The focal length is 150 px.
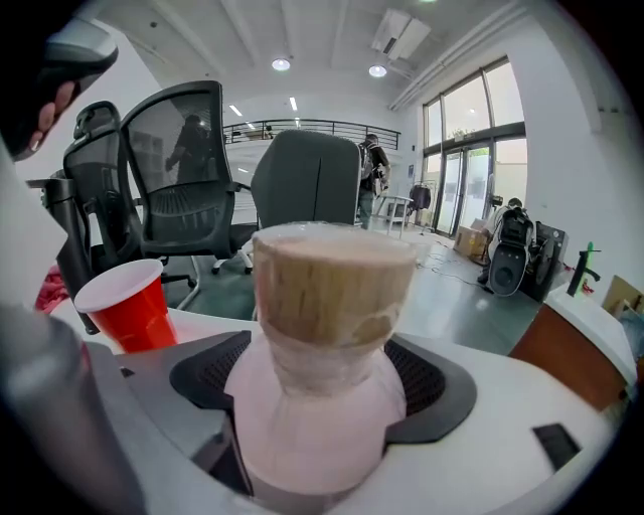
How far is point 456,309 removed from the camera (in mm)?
845

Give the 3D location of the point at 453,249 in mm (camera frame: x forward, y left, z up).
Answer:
(2186, -2334, 157)

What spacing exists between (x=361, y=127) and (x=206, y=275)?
5.60m

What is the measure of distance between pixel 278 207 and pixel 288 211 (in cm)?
3.8

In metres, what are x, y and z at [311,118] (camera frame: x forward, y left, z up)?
(3.782, 0.282, 4.415)

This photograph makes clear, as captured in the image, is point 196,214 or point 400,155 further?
point 400,155

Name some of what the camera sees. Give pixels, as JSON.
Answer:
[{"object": "wide tan wooden cap", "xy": [332, 287]}, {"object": "pale pink bottle", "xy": [317, 397]}, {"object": "red cup", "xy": [129, 304]}]

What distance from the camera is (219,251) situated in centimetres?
50.1

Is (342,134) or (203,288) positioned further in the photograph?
(342,134)

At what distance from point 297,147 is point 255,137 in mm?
5524

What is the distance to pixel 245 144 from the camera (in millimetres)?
3916

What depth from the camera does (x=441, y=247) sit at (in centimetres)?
224.3

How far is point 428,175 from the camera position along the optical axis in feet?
11.43

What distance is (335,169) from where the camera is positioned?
47.8cm

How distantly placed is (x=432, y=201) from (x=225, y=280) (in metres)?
4.77

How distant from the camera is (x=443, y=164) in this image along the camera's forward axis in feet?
9.46

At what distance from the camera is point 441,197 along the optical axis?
316.4cm

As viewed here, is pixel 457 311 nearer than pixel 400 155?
Yes
